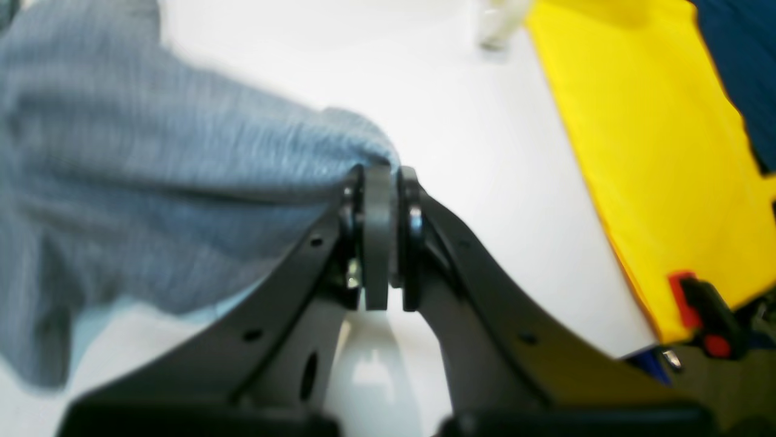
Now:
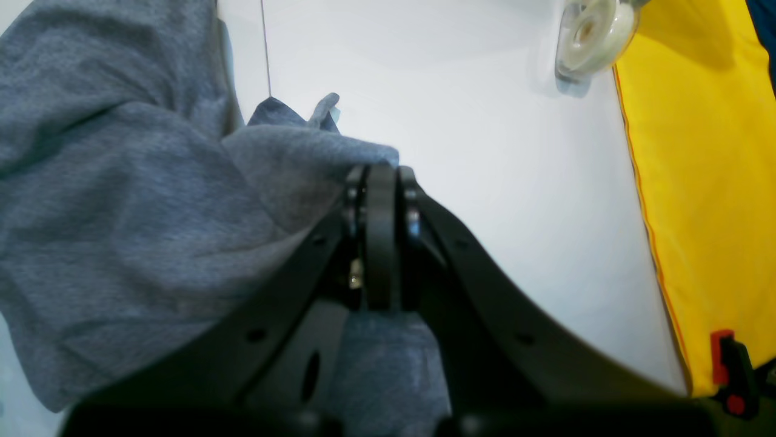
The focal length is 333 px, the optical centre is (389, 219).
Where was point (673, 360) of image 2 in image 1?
[632, 307]
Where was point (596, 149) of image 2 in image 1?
[525, 110]
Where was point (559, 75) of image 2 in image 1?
[479, 44]
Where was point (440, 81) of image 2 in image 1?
[364, 56]
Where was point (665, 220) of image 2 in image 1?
[601, 170]
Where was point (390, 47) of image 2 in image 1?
[310, 27]
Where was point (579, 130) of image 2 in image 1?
[507, 93]
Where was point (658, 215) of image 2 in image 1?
[594, 167]
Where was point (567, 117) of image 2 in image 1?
[493, 82]
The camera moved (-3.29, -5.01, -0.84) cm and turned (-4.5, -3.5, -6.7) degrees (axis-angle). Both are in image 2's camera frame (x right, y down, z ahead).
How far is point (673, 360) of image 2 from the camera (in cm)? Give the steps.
Same point in image 1: (632, 307)
Lens distortion: small
Without the rotation = (632, 307) rotated by (4.5, 3.5, 6.7) degrees = (648, 312)
Shift in y = 312 - 360 = -48 px
Pixels from centre = 312 - 219 = 93 px
Depth = (focal length * move down - pixels from centre * move ahead) / shift = (333 * (-5.01) - 93 * (-0.84)) / (-48) = (-1668.33 - (-78.12)) / (-48) = -1590.21 / (-48) = 33.1 cm
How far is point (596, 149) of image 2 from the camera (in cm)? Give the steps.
Same point in image 1: (525, 110)
Lens distortion: small
Without the rotation = (525, 110) rotated by (4.5, 3.5, 6.7) degrees = (568, 96)
Shift in y = 96 - 149 = -53 px
Pixels from centre = 96 - 219 = -123 px
Depth = (focal length * move down - pixels from centre * move ahead) / shift = (333 * (-5.01) - (-123) * (-0.84)) / (-53) = (-1668.33 - 103.32) / (-53) = -1771.65 / (-53) = 33.4 cm
